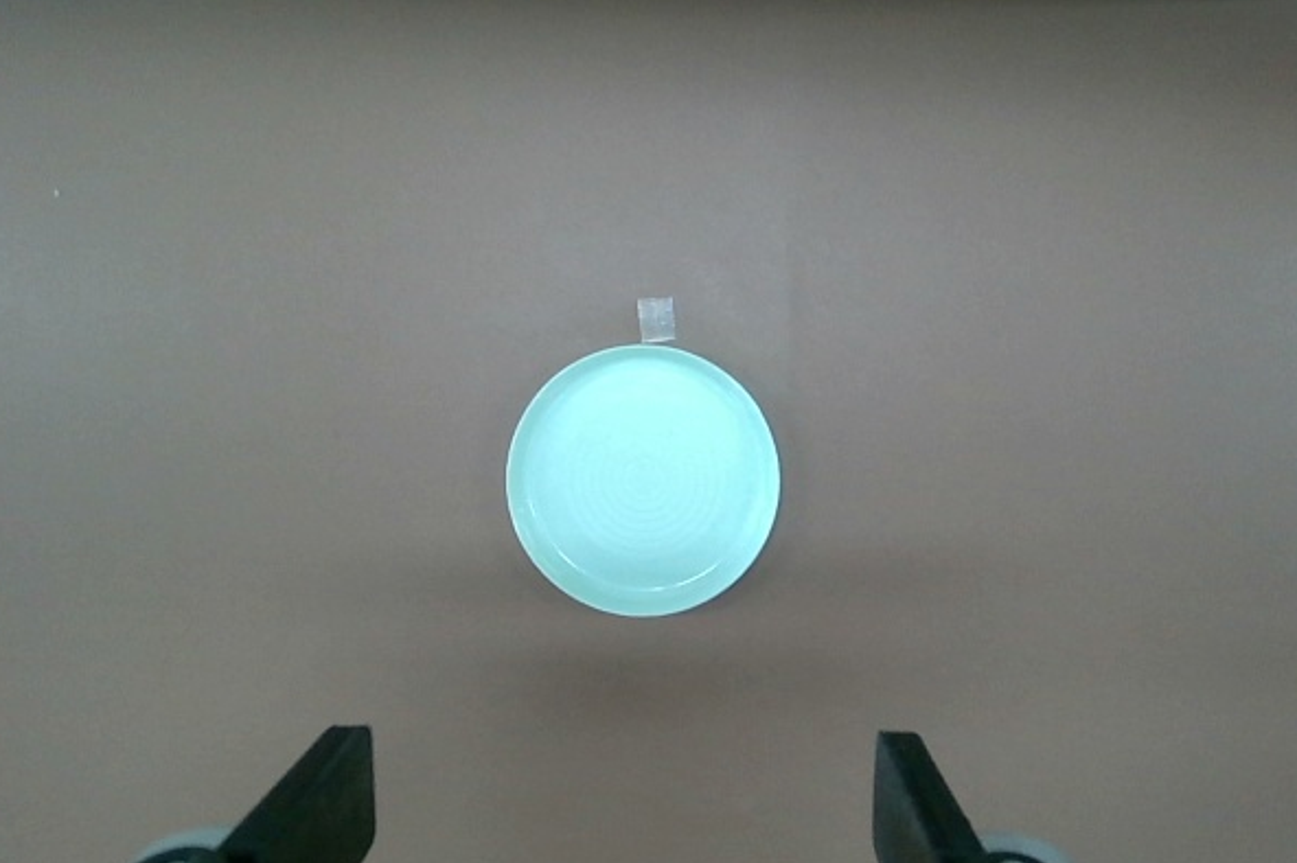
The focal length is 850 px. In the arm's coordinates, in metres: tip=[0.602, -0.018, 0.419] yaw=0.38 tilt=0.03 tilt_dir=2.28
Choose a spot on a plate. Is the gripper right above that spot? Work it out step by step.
Plate: pixel (640, 461)
Where the gripper would land: (671, 478)
Gap right in the image ≈ -0.021 m
Gap up in the image ≈ 0.013 m
Image right, in the arm's axes = (cos(yaw), sin(yaw)) = (cos(0.38), sin(0.38)) = (0.929, 0.371)
Image up, in the arm's axes = (-sin(yaw), cos(yaw)) = (-0.371, 0.929)
Move = gap right × image right + gap up × image up = -0.021 × (0.929, 0.371) + 0.013 × (-0.371, 0.929) = (-0.024, 0.004) m
Target = tip + move = (0.602, -0.018) + (-0.024, 0.004) = (0.578, -0.014) m
Length of the move = √((-0.024)² + 0.004²) = 0.024 m
Lined up (within 0.02 m)? 0.024 ≥ 0.02, so no
